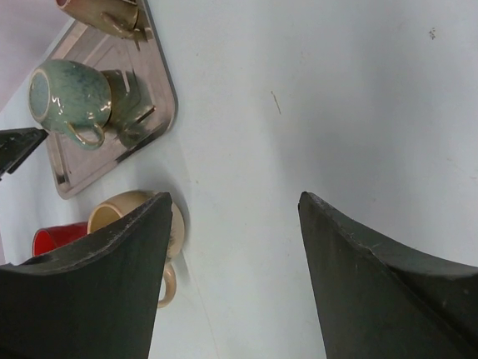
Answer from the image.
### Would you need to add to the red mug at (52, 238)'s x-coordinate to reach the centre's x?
yes

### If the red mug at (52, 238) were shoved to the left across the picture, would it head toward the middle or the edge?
the edge

